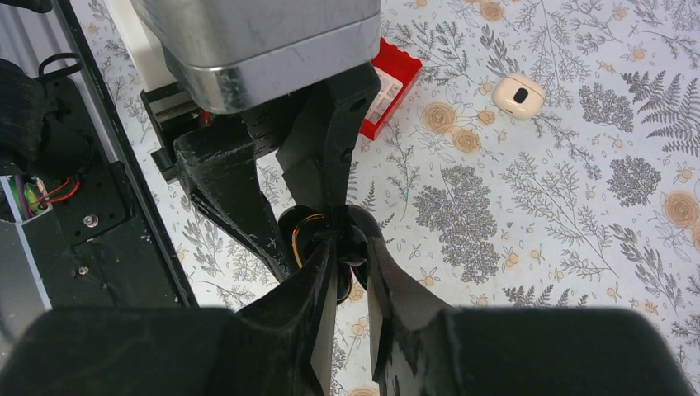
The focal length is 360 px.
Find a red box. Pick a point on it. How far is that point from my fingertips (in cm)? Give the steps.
Where the fingertips would meet: pixel (351, 246), depth ≈ 14.9 cm
Red box: pixel (397, 66), depth ≈ 41.1 cm
Forward = object depth − fingertip depth = 41.1 − 14.9 = 26.2 cm
Right of the fingertips ≈ 5.2 cm
Down from the fingertips ≈ -17.5 cm
Distance = √(forward² + right² + down²) = √(26.2² + 5.2² + (-17.5)²) = 31.9 cm
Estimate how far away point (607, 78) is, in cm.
42.6
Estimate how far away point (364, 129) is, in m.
0.40
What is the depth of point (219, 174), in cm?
11.4
